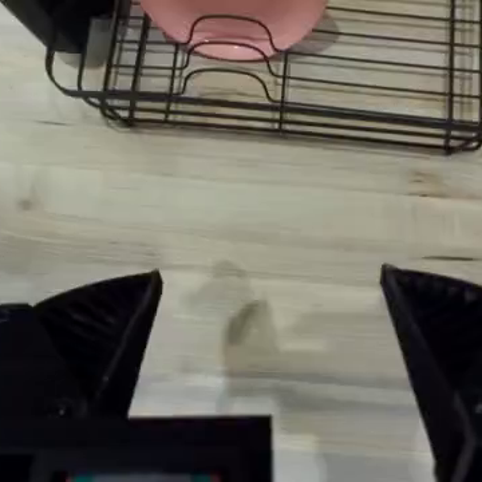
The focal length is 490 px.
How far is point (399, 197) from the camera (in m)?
0.471
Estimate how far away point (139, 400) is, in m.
0.433
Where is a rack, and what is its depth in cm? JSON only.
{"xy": [406, 74], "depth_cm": 49.7}
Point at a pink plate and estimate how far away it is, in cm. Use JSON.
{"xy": [180, 22], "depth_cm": 46.5}
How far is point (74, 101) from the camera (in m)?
0.490
